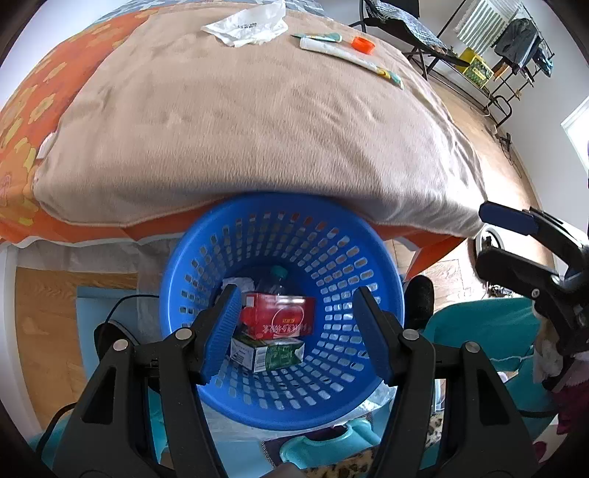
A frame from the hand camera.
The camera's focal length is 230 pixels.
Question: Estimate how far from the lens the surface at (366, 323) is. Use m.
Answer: 0.095 m

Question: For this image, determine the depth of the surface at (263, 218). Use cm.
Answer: 27.4 cm

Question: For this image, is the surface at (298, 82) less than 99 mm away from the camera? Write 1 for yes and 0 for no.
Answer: 0

